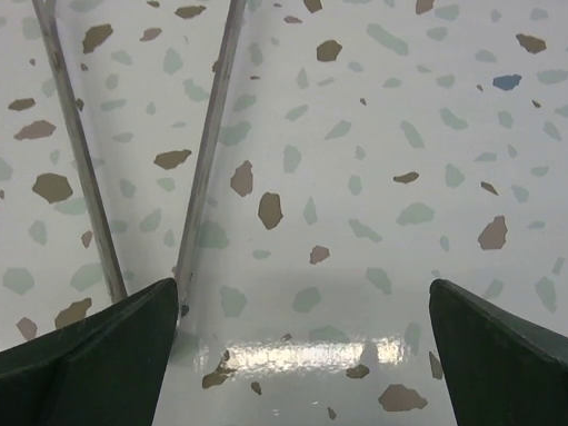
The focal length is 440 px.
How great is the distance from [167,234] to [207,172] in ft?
0.128

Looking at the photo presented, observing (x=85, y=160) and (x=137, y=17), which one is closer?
(x=85, y=160)

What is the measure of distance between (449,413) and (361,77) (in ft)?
0.617

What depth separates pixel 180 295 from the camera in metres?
0.204

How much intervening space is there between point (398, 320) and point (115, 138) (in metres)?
0.176

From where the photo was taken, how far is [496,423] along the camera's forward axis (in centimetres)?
9.4

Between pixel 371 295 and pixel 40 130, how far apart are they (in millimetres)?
196

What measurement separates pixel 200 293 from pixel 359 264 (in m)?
0.078

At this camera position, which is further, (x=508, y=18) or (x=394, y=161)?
(x=508, y=18)

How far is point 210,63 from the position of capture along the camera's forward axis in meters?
0.265

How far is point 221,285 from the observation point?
208 millimetres

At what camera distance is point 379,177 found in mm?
234

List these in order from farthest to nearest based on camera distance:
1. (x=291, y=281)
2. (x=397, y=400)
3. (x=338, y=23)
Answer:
(x=338, y=23)
(x=291, y=281)
(x=397, y=400)

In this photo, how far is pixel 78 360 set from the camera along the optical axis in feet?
0.282

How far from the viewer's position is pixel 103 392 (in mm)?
96

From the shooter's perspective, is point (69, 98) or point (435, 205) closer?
point (435, 205)

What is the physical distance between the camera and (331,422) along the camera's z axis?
182 millimetres

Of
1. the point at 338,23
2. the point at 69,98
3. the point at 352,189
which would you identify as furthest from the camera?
the point at 338,23

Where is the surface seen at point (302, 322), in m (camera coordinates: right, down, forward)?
(0.009, 0.051, 0.201)

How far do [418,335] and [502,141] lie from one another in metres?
0.125

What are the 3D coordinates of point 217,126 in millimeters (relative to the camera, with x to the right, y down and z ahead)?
(-37, -48, 246)

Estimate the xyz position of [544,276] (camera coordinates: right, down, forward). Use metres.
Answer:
(0.131, 0.032, 0.210)

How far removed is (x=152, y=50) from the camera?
0.269 m
